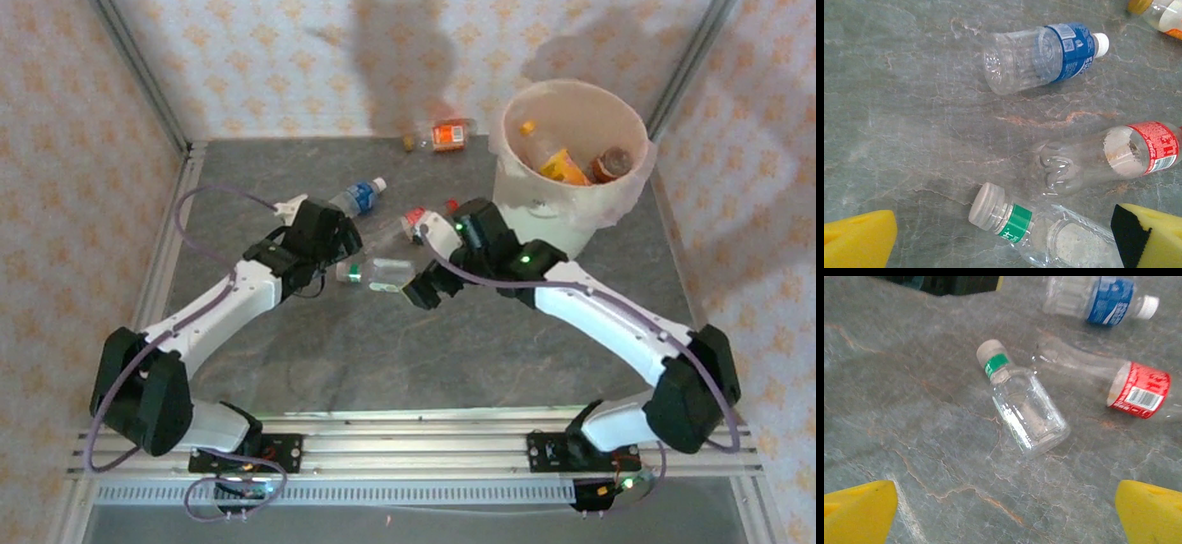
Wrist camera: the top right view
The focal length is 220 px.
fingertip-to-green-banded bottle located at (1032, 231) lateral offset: 2.6 centimeters right
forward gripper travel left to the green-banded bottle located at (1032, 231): 6.5 centimeters
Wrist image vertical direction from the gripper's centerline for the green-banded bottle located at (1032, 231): Down
